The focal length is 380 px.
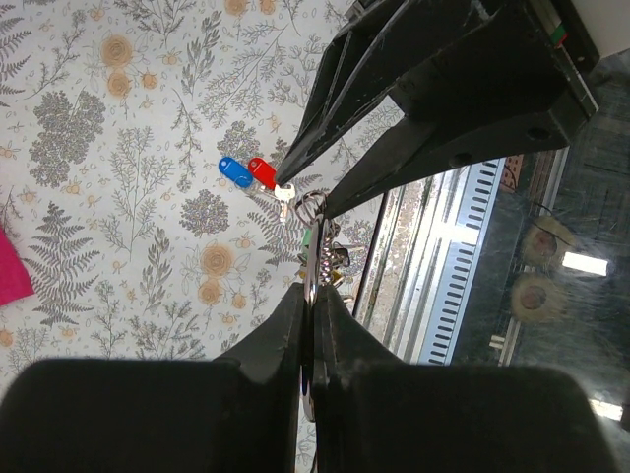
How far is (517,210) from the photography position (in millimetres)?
479

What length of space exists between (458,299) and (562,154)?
0.227m

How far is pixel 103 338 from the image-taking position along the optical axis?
48.4cm

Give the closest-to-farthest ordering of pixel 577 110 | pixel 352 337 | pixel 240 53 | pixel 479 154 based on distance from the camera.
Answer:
pixel 352 337 → pixel 577 110 → pixel 479 154 → pixel 240 53

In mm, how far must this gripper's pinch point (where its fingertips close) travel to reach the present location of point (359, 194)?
62

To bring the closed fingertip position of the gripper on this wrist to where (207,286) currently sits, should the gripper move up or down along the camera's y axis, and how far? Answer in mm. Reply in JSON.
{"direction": "down", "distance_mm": 37}

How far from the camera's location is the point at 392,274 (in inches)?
18.86

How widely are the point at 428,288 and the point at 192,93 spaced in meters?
0.382

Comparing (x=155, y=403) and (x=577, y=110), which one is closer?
(x=155, y=403)

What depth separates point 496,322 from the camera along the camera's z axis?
48.2 cm

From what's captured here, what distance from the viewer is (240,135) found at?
475mm

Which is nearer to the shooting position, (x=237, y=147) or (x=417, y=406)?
(x=417, y=406)

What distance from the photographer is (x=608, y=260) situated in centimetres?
47.9

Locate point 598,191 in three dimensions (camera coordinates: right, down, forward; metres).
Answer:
(0.357, -0.063, 0.479)

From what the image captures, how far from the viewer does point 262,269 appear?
0.480 metres

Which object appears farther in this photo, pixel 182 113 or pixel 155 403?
pixel 182 113

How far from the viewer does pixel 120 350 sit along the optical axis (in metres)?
0.485

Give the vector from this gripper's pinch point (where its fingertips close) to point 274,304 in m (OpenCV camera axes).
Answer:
(-0.050, 0.060, 0.332)

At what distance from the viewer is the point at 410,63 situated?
0.461 feet

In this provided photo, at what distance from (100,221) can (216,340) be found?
0.687ft

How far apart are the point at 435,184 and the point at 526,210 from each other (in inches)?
4.74

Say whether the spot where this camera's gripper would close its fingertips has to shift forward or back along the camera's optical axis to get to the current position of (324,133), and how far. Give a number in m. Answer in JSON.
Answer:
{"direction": "forward", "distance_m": 0.020}

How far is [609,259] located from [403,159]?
45.3cm

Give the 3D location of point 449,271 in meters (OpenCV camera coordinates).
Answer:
(0.165, 0.037, 0.478)

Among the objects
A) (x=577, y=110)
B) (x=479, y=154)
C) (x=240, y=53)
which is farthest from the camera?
(x=240, y=53)

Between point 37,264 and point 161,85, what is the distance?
0.277m

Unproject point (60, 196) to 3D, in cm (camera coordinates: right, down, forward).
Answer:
(-32.5, -5.7, 47.9)
